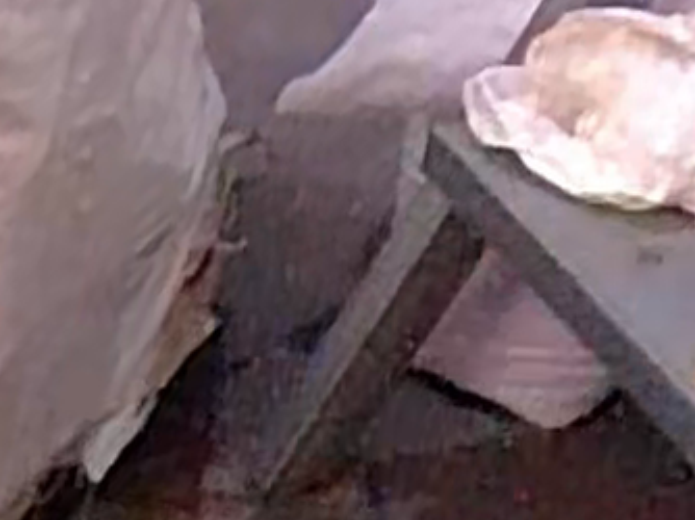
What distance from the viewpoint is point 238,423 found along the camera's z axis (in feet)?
3.977

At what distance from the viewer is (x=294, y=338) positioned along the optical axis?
4.058 feet

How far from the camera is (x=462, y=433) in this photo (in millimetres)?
1318

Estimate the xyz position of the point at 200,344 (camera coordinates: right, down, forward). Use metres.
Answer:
(-0.107, 0.062, 1.215)

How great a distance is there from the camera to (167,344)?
3.962ft

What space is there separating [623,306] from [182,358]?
365 millimetres

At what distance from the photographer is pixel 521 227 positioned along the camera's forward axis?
40.45 inches

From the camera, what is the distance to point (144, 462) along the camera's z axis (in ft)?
3.872

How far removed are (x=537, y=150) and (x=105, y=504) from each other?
0.396m

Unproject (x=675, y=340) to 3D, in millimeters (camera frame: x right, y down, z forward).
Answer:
(192, 47, 973)

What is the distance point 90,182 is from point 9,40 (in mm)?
145

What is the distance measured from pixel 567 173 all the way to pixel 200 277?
0.344 m

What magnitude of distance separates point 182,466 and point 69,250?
0.270 meters

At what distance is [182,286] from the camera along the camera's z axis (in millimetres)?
1207

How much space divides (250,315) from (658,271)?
0.358 metres

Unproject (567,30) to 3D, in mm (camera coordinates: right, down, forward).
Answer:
(134, -140, 1010)

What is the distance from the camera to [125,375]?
3.759 ft

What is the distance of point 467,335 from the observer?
1.307 meters
